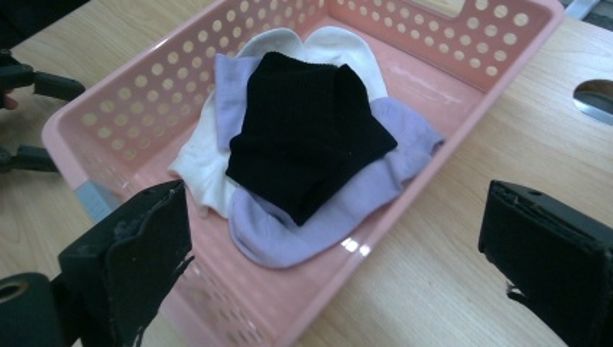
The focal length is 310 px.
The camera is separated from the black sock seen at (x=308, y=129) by 23.9 cm.
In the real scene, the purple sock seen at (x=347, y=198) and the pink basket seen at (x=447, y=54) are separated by 16.5 cm, point to point.
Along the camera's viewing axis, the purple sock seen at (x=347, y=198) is 22.8 cm out.
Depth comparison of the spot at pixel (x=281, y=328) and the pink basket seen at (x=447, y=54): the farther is the pink basket seen at (x=447, y=54).
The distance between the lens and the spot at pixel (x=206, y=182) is 25.3 cm.
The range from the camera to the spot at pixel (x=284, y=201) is 22.3 cm.
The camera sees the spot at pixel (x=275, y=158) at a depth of 23.8 cm.
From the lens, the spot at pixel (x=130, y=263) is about 6.4 cm away.
